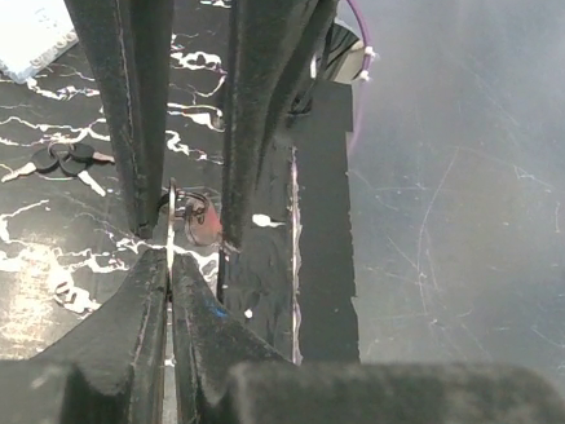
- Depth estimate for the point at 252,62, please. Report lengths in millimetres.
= 115
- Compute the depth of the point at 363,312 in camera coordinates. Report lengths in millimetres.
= 509
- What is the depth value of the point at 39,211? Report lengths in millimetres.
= 463
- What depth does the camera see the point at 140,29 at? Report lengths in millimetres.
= 121
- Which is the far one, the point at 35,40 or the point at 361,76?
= point at 361,76
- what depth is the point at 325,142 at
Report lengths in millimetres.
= 584
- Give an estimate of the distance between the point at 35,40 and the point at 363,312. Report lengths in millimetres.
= 399
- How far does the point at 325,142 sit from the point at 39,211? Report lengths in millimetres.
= 289
